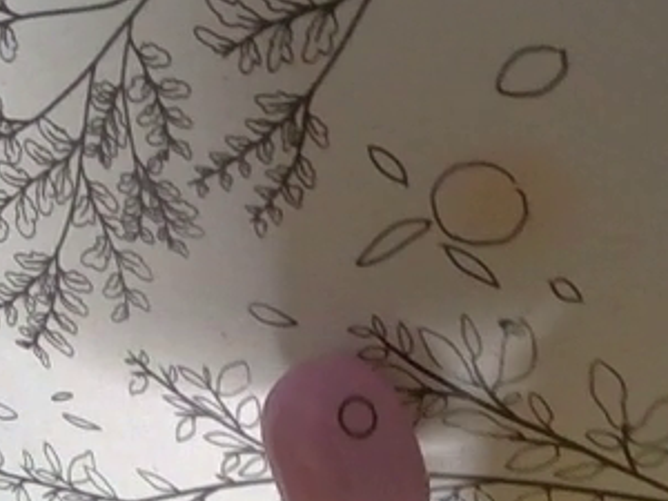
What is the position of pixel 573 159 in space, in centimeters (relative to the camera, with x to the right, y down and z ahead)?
(2.1, -0.8, 7.9)

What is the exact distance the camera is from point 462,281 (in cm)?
8.9

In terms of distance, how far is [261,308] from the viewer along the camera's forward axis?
99mm

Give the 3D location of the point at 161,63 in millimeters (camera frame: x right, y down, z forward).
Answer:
(-18, -19, 89)

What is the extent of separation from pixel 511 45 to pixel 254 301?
0.133 ft

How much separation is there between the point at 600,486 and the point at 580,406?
10mm

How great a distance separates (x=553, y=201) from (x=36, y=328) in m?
0.07

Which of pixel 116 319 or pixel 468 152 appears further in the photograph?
pixel 116 319

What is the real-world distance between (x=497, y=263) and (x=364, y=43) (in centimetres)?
2.5

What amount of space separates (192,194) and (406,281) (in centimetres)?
2.5

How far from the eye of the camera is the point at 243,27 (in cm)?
8.4

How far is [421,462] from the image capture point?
9.5cm

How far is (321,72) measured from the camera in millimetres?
83

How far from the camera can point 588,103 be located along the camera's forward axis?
77 millimetres

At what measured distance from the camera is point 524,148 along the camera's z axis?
0.264 feet

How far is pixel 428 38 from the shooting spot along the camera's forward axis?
0.08m

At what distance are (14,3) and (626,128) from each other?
0.209 feet

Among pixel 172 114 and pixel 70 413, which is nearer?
pixel 172 114

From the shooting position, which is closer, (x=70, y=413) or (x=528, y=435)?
(x=528, y=435)

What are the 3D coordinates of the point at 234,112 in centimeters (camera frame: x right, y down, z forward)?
(-1.0, -1.4, 8.8)

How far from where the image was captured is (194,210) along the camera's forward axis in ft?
0.31
